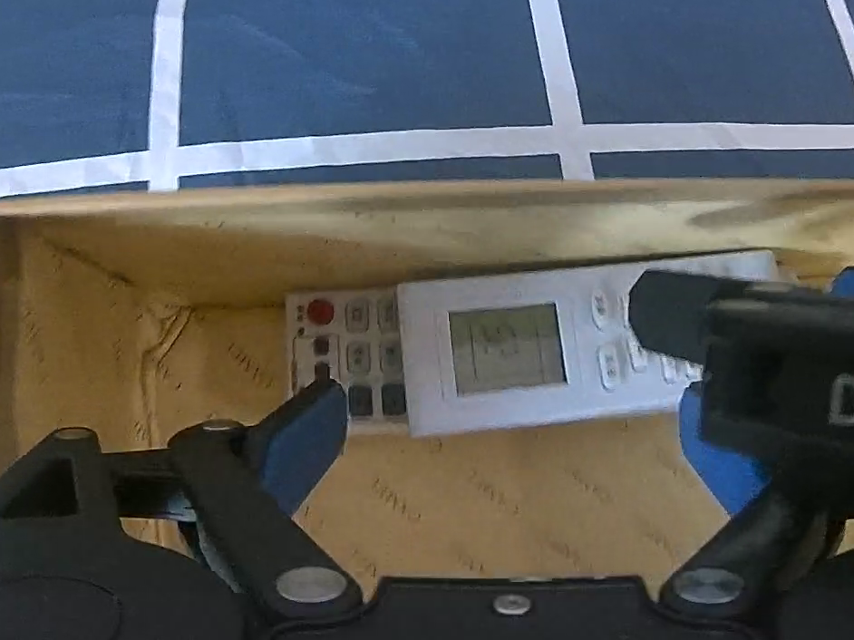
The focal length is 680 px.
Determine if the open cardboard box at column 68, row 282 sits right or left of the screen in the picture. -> Left.
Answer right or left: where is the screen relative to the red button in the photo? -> Right.
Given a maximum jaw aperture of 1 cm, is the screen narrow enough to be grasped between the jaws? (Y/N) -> N.
